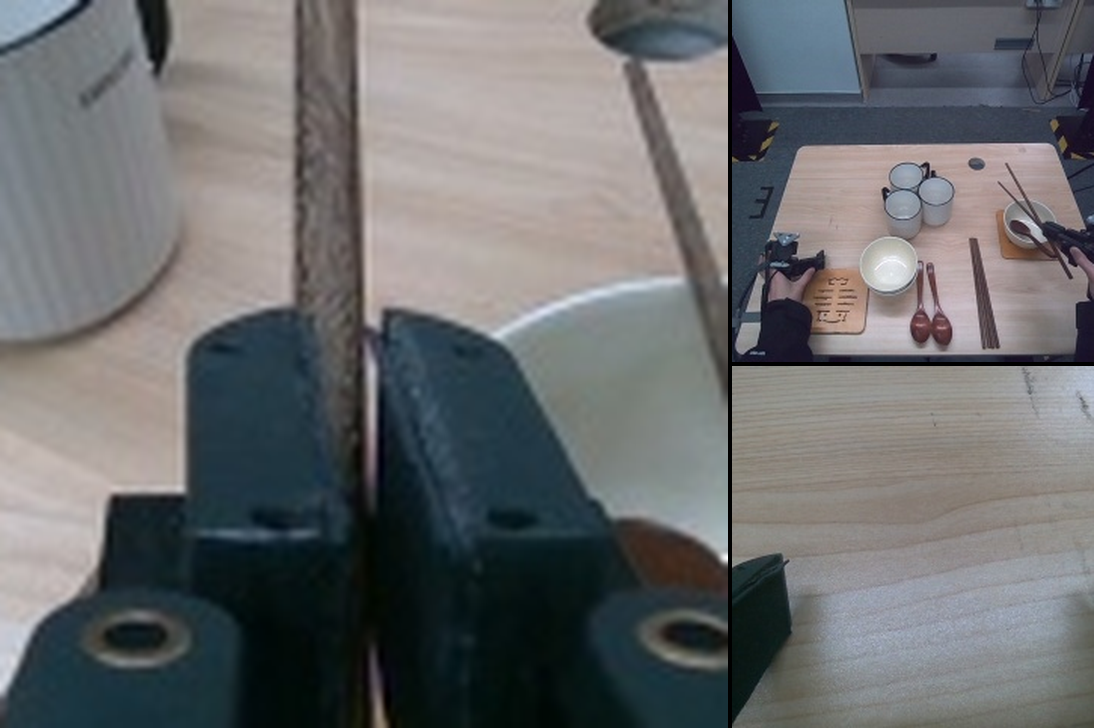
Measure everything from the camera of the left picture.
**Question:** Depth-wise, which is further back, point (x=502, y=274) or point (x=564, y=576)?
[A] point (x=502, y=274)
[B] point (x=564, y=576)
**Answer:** A

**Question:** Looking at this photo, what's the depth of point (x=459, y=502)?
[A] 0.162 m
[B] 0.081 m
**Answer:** B

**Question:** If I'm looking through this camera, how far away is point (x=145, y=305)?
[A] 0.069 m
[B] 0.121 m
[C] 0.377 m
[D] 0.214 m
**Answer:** C

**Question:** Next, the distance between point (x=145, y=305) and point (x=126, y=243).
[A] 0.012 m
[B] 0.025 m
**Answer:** B

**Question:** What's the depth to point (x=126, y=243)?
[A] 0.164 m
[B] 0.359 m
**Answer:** B

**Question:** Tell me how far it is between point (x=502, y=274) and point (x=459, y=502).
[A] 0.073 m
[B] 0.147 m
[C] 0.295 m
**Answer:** C

